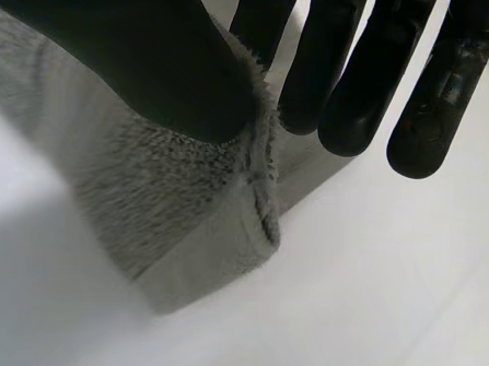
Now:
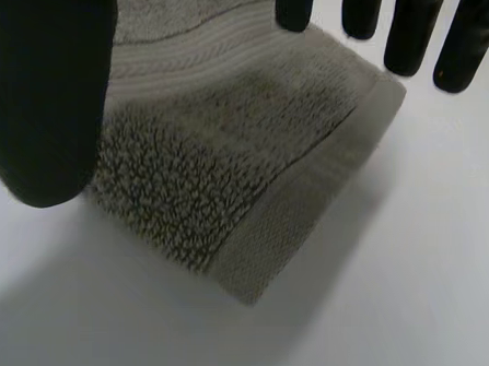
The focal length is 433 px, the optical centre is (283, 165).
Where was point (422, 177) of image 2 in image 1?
[341, 226]
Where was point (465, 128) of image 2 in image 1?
[401, 194]
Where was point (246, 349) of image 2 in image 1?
[175, 303]
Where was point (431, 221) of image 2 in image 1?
[330, 259]
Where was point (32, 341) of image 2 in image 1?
[67, 265]
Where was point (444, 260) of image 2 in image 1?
[325, 288]
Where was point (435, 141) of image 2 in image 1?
[368, 200]
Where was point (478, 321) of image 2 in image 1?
[328, 332]
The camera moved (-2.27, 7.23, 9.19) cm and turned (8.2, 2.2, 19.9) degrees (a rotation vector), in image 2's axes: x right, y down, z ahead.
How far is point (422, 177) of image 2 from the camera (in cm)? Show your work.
Match in image 1: (341, 226)
Lens distortion: small
Corrected for the turn = (341, 226) rotated by (-8.2, -2.2, -19.9) degrees = (354, 268)
Shift in y = 268 − 177 = 91 px
Pixels from centre = 268 − 165 = 103 px
Depth = (focal length × move down − pixels from centre × move ahead) ÷ shift = (433 × 7.23 − 103 × 9.19) ÷ 91 = (3130.59 − 946.57) ÷ 91 = 2184.02 ÷ 91 = 24.0 cm
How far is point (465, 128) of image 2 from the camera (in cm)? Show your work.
Match in image 1: (401, 194)
Lens distortion: small
Corrected for the turn = (401, 194) rotated by (-8.2, -2.2, -19.9) degrees = (399, 216)
Shift in y = 216 − 128 = 88 px
Pixels from centre = 216 − 165 = 51 px
Depth = (focal length × move down − pixels from centre × move ahead) ÷ shift = (433 × 7.23 − 51 × 9.19) ÷ 88 = (3130.59 − 468.69) ÷ 88 = 2661.9 ÷ 88 = 30.2 cm
